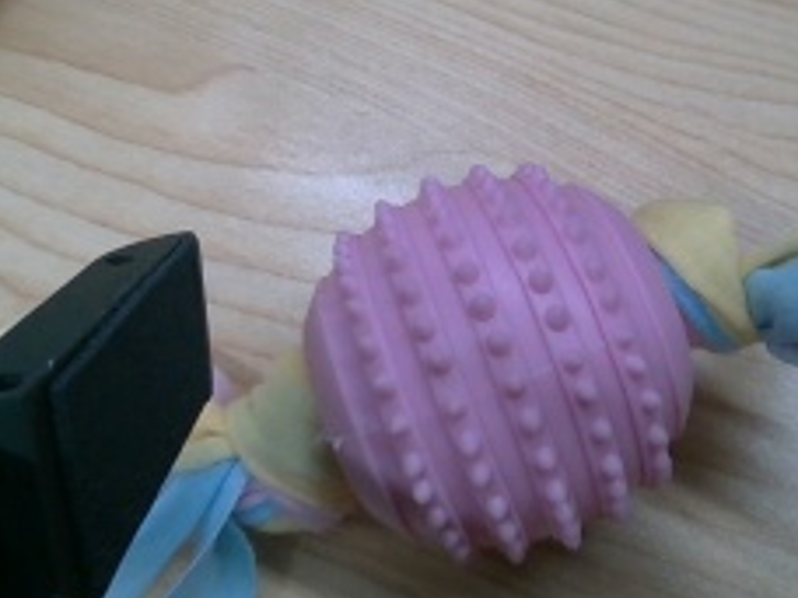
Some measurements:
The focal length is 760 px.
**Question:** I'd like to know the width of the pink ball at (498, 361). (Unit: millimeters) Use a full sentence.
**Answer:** To fit around the pink ball at (498, 361), the fingers should spread 48 mm.

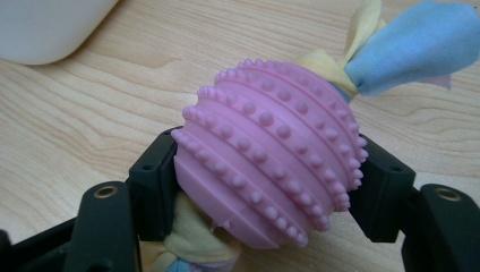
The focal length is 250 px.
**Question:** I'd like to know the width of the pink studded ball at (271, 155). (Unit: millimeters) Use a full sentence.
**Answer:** To fit around the pink studded ball at (271, 155), the fingers should spread 49 mm.

